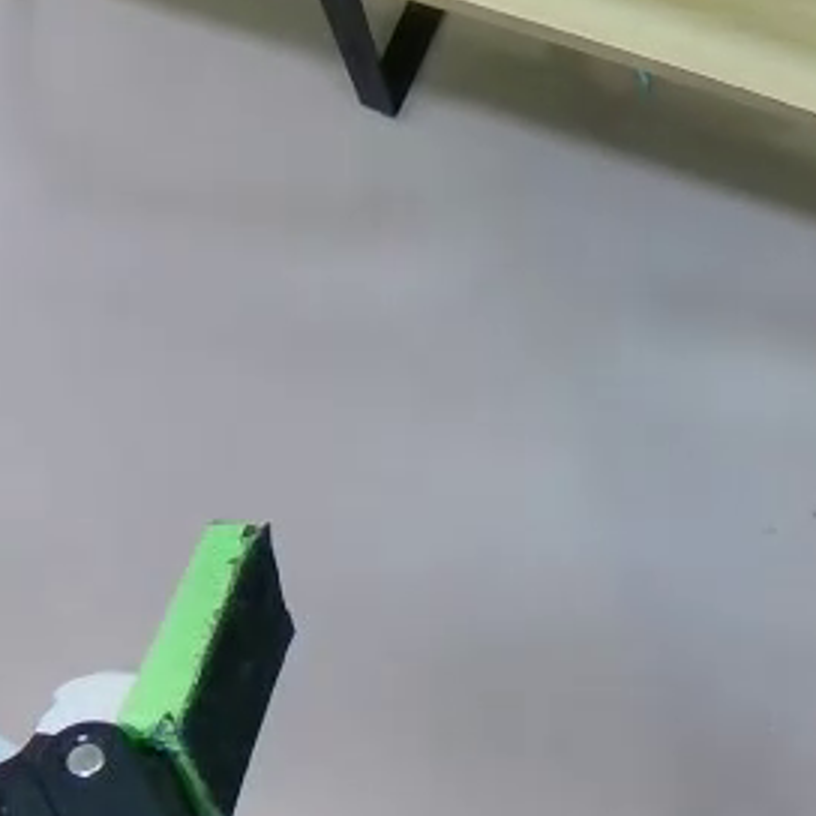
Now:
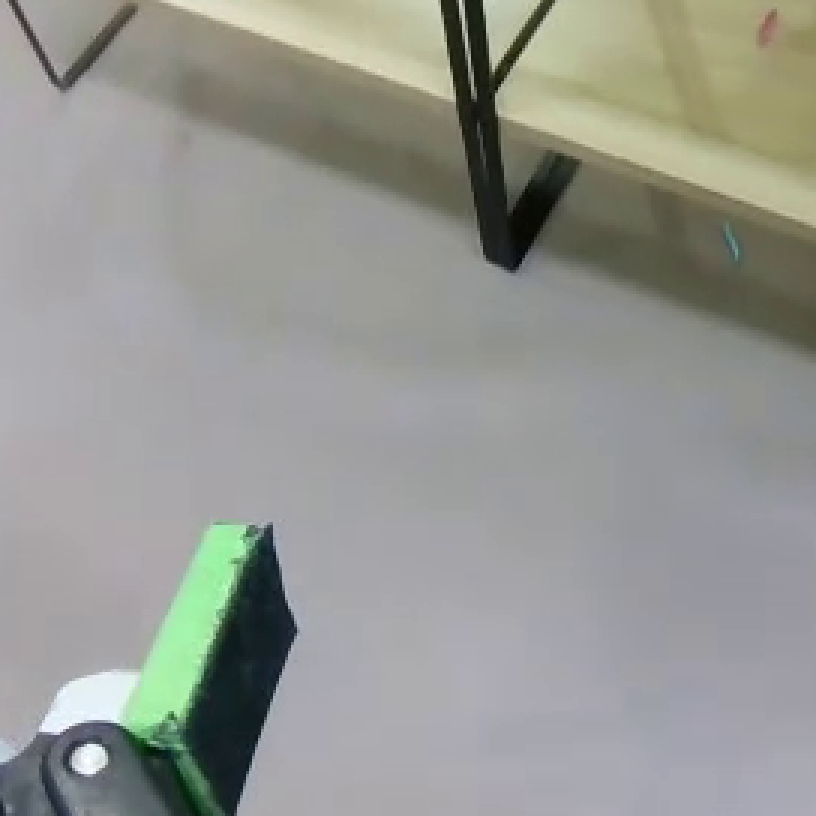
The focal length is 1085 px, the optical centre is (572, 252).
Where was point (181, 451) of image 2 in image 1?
[56, 357]
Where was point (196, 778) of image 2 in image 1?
on the gripper
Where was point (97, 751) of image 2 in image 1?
on the gripper
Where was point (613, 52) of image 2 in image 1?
out of view
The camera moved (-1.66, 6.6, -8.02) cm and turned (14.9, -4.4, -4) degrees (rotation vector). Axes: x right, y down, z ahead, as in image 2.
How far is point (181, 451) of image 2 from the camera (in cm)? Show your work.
In image 1: (56, 357)
Lens distortion: too large to triangulate
Depth by eye ≈ 65.3 cm
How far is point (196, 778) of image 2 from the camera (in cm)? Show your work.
In image 1: it moves with the camera, so can't triangulate
Depth by eye ≈ 10.5 cm
